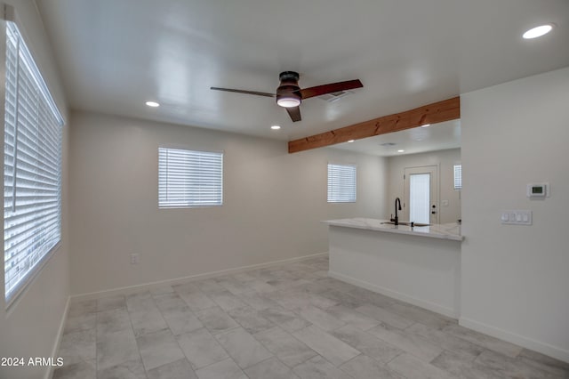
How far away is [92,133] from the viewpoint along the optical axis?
377 centimetres

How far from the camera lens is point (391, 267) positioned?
12.7 feet

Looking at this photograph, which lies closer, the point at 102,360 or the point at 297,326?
the point at 102,360

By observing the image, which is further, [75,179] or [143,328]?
[75,179]

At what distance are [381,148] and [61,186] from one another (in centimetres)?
571

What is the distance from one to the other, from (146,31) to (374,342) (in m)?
3.14

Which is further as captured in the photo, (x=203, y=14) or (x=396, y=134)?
(x=396, y=134)

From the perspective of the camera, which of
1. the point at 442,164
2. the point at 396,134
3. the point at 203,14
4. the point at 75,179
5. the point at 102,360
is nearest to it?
the point at 203,14

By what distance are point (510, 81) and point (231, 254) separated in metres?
4.35

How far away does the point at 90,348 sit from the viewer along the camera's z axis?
2.56 m

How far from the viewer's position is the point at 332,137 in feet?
15.4

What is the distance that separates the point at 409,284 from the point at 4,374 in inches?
147

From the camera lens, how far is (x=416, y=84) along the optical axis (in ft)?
9.12

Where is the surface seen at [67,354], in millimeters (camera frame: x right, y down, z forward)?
(-1870, 1418, 2445)

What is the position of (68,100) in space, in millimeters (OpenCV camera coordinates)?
(-2487, -1026, 3266)

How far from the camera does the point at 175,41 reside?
205 cm

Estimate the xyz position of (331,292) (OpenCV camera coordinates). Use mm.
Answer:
(659, 1449, 4012)

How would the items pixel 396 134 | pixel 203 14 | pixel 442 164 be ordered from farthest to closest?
pixel 442 164 → pixel 396 134 → pixel 203 14

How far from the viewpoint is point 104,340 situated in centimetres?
270

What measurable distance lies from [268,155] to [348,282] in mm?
2654

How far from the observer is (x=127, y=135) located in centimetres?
402

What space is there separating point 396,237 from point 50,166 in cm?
388

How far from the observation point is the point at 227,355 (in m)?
2.45
